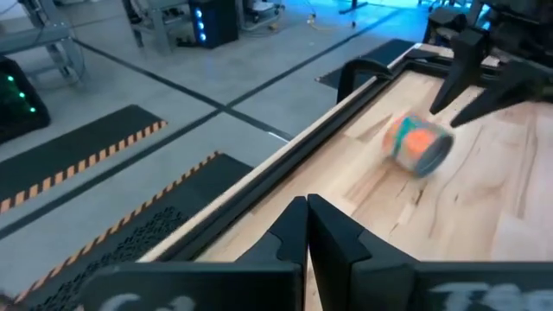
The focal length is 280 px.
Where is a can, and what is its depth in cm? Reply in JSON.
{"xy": [417, 143], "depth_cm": 32.9}
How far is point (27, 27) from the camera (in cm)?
221.0
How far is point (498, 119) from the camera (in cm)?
45.7
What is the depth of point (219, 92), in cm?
244.4
